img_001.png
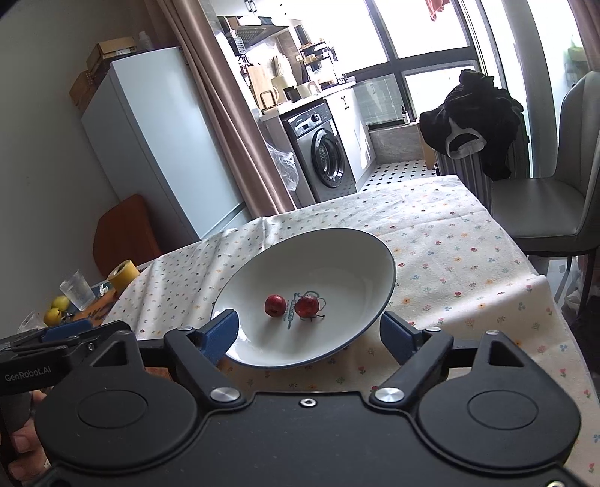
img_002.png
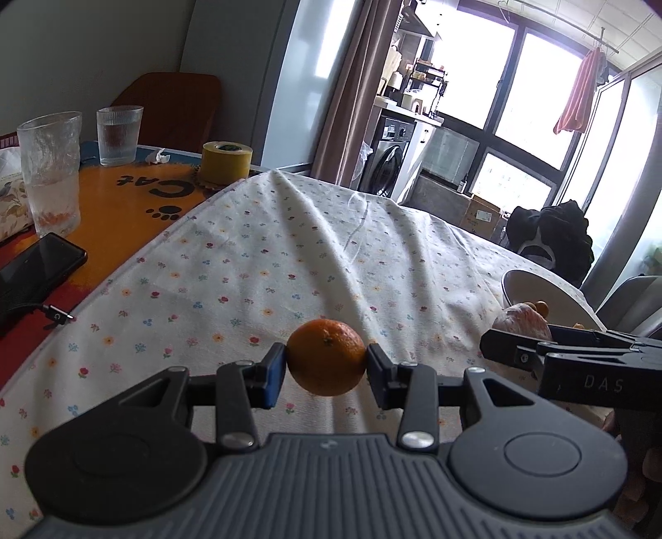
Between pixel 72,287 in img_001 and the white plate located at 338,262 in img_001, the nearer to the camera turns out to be the white plate located at 338,262 in img_001.
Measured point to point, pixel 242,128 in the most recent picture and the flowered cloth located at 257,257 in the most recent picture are 0.79 m apart.
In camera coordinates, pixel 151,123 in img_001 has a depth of 0.89 m.
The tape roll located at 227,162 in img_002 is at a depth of 0.41 m.
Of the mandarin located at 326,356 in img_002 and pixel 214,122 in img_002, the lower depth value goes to the mandarin located at 326,356 in img_002.
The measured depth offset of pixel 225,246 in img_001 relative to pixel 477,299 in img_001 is 0.29 m.
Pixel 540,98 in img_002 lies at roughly 1.85 m from the camera.
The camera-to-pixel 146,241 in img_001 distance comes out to 1.05 m.
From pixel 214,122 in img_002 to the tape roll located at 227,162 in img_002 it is 0.68 m.
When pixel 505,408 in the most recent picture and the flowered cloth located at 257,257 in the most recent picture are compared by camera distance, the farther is the flowered cloth located at 257,257 in the most recent picture.
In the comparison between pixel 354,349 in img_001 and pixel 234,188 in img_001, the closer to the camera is pixel 354,349 in img_001.
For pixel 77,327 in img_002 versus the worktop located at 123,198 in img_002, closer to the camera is pixel 77,327 in img_002.
